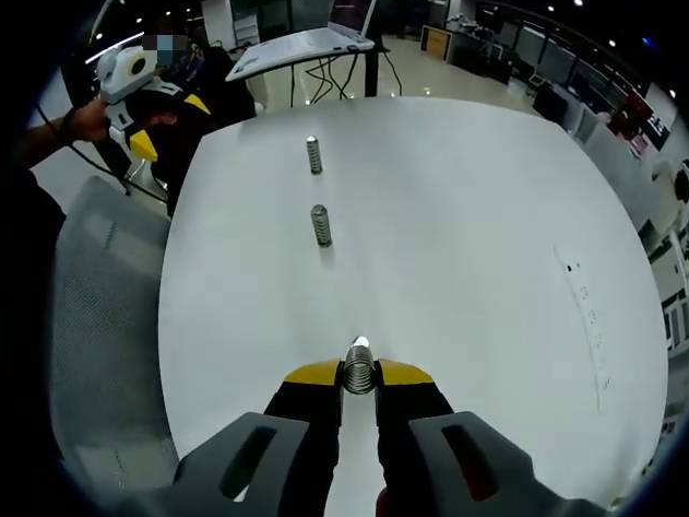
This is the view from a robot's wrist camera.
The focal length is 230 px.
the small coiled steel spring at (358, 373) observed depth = 10.7 centimeters
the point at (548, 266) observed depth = 23.0 centimeters
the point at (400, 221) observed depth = 26.7 centimeters
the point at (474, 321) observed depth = 20.7 centimeters
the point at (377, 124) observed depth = 37.4 centimeters
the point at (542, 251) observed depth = 24.1 centimeters
